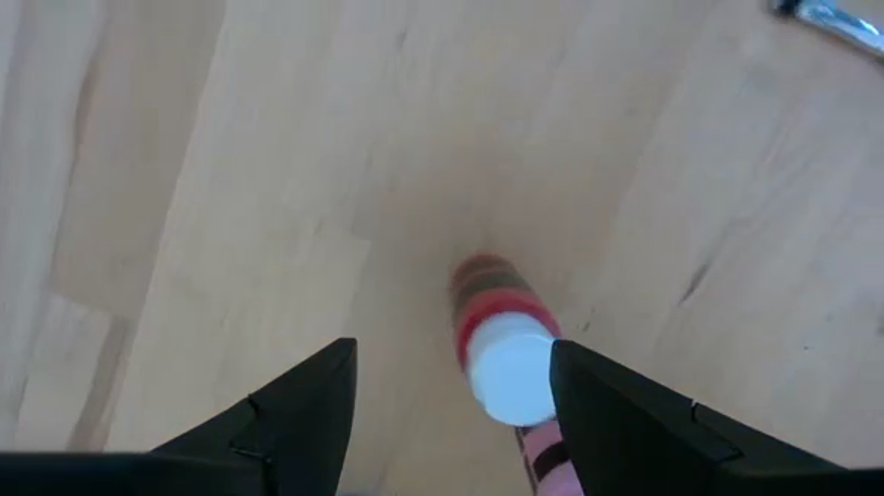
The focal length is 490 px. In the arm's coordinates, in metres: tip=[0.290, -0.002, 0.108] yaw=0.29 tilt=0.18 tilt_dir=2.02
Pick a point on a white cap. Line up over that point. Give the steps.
White cap: pixel (511, 340)
Spot straight below the gripper: (437, 272)
Offset right in the image ~ 0.017 m
Offset up in the image ~ -0.002 m
Image right, in the arm's axes = (cos(yaw), sin(yaw)) = (cos(0.29), sin(0.29)) = (0.958, 0.286)
Image up, in the arm's axes = (-sin(yaw), cos(yaw)) = (-0.286, 0.958)
Move = offset right * image right + offset up * image up = 0.017 * (0.958, 0.286) + (-0.002) * (-0.286, 0.958) = (0.017, 0.003) m
Goal = tip + move = (0.290, -0.002) + (0.017, 0.003) = (0.307, 0.001) m
Distance to move = sqrt(0.017**2 + 0.003**2) = 0.017 m
Already lined up (within 0.02 m)? 0.017 < 0.02, so yes
